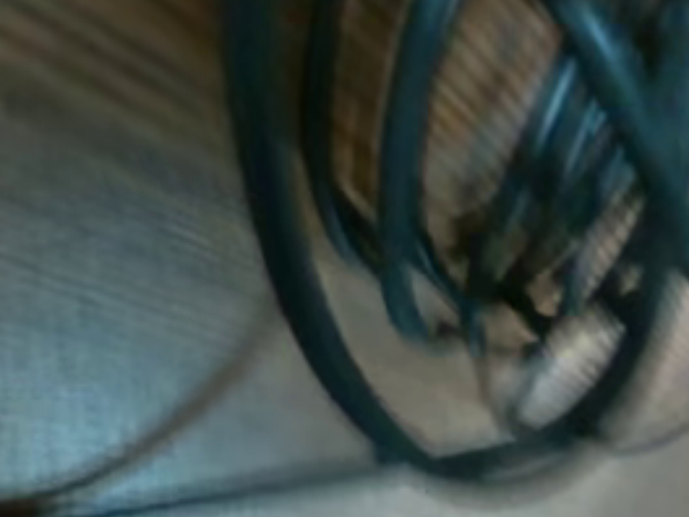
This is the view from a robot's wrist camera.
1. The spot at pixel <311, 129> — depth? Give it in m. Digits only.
0.126
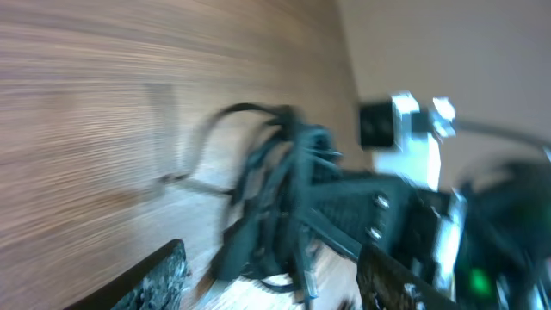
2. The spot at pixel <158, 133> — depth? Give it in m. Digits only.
0.287
